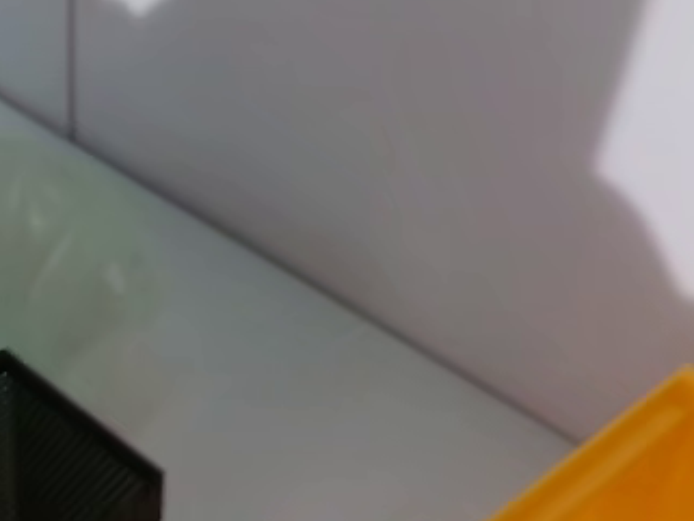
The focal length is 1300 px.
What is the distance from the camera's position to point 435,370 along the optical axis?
0.576 meters

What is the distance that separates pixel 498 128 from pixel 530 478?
0.140 m

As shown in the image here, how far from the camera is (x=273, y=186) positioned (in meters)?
0.605

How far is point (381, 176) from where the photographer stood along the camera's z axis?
561 millimetres

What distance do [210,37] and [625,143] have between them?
0.675 feet

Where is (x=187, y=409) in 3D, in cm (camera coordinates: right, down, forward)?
(-6.6, 6.2, 53.6)

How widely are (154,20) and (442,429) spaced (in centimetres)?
23.4

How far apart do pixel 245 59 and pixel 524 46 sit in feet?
0.476

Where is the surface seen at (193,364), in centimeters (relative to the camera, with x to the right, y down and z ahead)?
(-6.6, 4.5, 56.0)

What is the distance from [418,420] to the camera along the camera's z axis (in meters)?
0.548

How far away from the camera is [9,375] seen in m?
0.388

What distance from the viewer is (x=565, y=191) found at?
505 mm

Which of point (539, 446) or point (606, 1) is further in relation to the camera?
point (539, 446)

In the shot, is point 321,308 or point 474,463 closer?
point 474,463

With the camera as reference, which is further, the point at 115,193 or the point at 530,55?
the point at 115,193

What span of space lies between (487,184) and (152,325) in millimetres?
161

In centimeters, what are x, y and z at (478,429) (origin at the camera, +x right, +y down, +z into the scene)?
(5.5, 7.1, 54.9)

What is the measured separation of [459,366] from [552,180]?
0.349 ft

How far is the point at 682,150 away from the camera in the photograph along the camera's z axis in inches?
18.43

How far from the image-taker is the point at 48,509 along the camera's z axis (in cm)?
38.0

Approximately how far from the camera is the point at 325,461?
52.2 cm

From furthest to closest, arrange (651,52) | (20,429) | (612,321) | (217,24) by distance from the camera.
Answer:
(217,24) → (612,321) → (651,52) → (20,429)

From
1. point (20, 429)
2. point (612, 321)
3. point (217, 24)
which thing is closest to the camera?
point (20, 429)
